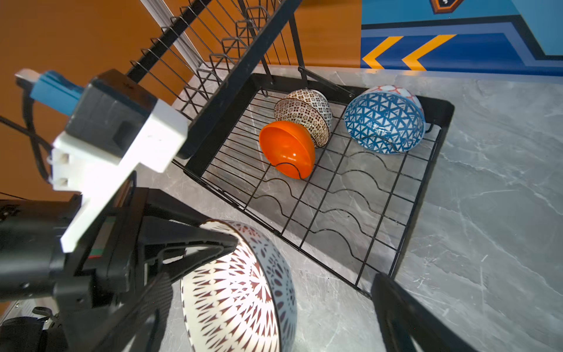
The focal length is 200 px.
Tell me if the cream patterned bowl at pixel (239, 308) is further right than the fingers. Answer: Nope.
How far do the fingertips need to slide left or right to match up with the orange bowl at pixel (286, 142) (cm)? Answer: For the orange bowl at pixel (286, 142): 2.6 cm to the right.
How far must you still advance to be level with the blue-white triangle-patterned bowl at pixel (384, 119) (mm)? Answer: Approx. 288 mm.
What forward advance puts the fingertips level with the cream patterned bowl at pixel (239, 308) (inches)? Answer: 1.9 in along the approach axis.
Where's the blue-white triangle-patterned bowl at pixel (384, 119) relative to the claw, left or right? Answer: Right for the blue-white triangle-patterned bowl at pixel (384, 119).
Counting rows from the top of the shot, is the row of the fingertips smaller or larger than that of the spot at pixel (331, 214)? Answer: The row number is larger for the fingertips.
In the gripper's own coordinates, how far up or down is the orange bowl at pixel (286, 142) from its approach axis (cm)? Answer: In the gripper frame, the vertical correction needed to align with the orange bowl at pixel (286, 142) is 3.5 cm down.
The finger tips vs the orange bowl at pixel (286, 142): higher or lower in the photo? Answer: In the photo, the finger tips appear lower than the orange bowl at pixel (286, 142).
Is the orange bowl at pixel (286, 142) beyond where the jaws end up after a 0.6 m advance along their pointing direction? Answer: Nope.
